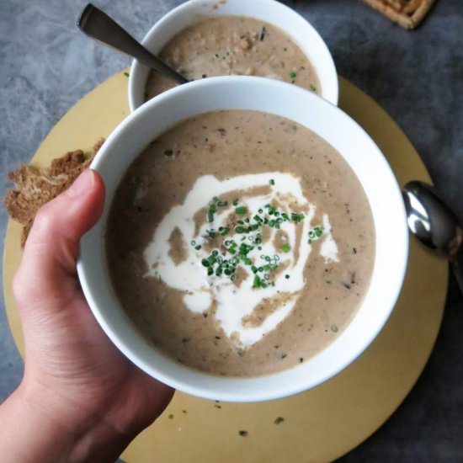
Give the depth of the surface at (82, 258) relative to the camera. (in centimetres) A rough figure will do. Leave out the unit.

43

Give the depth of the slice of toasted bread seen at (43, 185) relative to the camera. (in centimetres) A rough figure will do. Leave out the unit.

55

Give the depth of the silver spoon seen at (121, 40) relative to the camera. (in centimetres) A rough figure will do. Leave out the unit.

52

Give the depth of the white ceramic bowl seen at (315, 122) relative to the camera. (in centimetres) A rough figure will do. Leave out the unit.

44

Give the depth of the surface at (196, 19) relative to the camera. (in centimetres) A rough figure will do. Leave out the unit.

56

